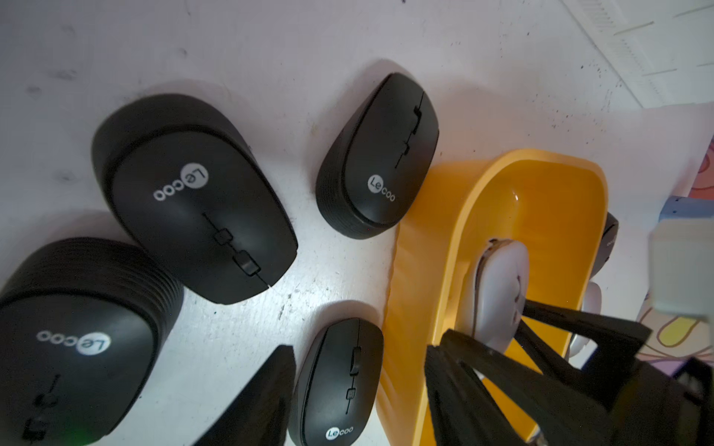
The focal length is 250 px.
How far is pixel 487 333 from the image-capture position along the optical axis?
0.502ft

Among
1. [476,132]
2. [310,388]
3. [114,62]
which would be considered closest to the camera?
[114,62]

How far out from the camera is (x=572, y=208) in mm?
225

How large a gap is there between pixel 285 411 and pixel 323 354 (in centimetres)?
8.0

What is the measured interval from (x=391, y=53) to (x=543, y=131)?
177mm

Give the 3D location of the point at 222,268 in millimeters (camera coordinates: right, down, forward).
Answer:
(-65, 22, 119)

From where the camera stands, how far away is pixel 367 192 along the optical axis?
0.455 feet

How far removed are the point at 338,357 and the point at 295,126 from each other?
14.0cm

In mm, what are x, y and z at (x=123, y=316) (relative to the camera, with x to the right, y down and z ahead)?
(-97, 38, 103)

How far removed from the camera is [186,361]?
0.476 ft

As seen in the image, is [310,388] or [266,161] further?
[310,388]

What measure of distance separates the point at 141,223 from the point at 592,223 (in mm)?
315

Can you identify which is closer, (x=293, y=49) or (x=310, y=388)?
(x=293, y=49)

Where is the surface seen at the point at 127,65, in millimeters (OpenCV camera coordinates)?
(-99, -62, 107)

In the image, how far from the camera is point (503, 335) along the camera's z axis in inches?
6.18

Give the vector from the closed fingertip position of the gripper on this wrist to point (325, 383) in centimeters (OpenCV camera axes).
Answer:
(-2.1, 5.0, 6.8)

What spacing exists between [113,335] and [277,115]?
118 mm

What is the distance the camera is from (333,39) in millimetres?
140

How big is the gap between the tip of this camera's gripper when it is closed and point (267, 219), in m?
0.074

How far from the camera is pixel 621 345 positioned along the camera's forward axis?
153 millimetres

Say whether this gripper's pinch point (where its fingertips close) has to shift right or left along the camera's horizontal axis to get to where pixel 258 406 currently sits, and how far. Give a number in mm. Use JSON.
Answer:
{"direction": "left", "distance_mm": 26}

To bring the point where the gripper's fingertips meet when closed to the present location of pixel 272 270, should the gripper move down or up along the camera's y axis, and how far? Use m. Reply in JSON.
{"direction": "up", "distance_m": 0.024}

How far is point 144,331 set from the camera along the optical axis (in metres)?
0.109

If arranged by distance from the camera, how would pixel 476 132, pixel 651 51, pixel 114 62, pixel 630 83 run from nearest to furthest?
1. pixel 114 62
2. pixel 476 132
3. pixel 651 51
4. pixel 630 83

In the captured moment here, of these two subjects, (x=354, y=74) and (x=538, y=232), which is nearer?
(x=354, y=74)

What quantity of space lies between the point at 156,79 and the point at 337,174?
3.57 inches

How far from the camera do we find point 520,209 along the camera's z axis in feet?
0.806
